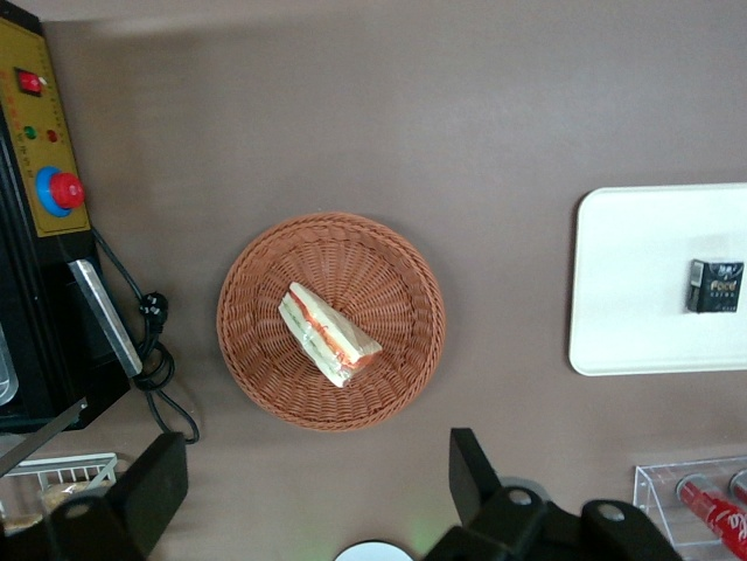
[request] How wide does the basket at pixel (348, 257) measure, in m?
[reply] 0.289 m
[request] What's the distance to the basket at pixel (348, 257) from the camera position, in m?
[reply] 0.601 m
